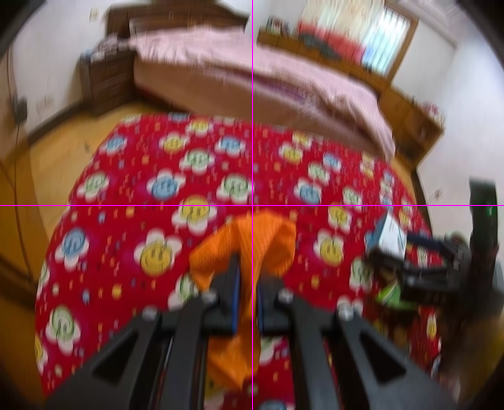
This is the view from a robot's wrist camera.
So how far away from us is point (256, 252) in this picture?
10.9 centimetres
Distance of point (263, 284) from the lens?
9.3 centimetres
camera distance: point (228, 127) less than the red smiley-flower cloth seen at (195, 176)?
no
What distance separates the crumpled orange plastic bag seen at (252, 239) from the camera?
11.7 centimetres
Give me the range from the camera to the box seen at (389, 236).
18.0 centimetres
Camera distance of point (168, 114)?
120.3 centimetres
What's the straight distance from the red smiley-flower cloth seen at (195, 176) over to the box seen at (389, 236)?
23.0 centimetres
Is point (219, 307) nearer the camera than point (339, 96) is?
yes
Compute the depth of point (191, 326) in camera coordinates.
6.1 centimetres
